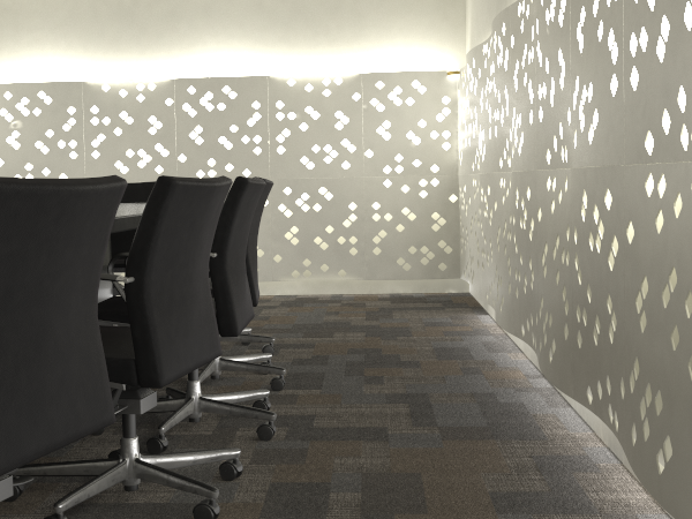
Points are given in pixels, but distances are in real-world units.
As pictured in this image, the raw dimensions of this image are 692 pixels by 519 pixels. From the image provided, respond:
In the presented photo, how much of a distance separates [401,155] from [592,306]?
3882 millimetres

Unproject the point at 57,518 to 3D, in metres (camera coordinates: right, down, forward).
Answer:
(-0.60, 0.54, 2.12)

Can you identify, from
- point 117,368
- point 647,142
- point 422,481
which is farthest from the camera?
point 422,481

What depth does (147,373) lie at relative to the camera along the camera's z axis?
214 centimetres

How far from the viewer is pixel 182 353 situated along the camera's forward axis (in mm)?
2263

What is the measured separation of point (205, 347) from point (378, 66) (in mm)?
4405

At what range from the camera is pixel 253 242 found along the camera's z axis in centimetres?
360

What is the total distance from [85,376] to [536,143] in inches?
83.2

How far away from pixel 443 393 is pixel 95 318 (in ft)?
6.29

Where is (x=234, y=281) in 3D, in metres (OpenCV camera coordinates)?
(-0.32, 0.06, 2.89)

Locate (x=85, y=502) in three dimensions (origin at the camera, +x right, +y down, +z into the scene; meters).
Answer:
(-0.61, 0.57, 2.38)

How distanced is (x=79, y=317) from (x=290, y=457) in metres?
1.14

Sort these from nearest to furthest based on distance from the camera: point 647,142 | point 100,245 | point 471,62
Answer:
point 100,245, point 647,142, point 471,62

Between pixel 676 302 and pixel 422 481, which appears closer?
pixel 676 302

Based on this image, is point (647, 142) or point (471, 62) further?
point (471, 62)

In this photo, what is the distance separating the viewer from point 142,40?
6.56 m

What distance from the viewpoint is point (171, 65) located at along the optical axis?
6.57 m

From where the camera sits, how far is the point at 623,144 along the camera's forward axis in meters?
2.29

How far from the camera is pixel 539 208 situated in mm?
3457

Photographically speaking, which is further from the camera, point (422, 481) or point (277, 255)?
point (277, 255)

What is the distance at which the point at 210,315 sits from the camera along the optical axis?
2.48 m

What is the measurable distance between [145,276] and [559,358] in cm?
143

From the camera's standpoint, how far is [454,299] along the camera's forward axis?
628 centimetres
